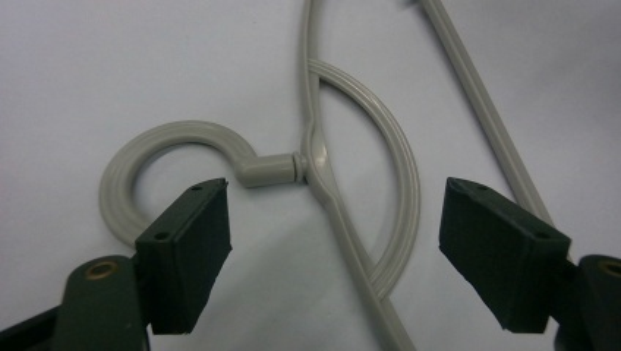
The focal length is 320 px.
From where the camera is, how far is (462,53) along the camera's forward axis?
0.196m

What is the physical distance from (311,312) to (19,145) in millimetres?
151

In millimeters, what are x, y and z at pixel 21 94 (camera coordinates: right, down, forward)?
(-143, -40, 156)

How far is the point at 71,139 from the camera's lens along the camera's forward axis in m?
0.149

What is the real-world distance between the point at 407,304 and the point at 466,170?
0.078m

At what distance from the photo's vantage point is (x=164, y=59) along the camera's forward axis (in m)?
0.176

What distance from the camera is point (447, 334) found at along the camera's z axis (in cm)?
12.9

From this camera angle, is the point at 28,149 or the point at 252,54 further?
the point at 252,54

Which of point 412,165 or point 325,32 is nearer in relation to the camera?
point 412,165

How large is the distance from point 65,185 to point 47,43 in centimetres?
9.0

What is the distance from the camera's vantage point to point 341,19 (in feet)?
0.681

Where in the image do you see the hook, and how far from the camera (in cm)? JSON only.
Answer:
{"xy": [176, 132], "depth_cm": 15.2}

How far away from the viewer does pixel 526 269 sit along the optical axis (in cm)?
6.7

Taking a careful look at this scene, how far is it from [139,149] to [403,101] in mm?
141

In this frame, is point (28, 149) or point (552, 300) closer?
point (552, 300)

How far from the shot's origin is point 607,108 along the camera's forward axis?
193mm

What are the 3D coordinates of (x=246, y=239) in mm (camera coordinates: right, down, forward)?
(-28, 27, 137)

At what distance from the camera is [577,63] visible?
20.7 cm
